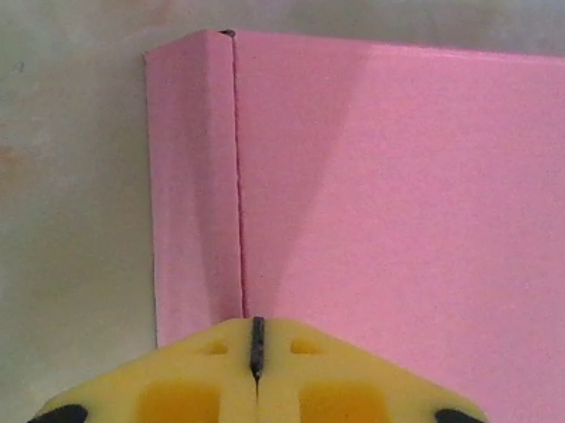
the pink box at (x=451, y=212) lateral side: right
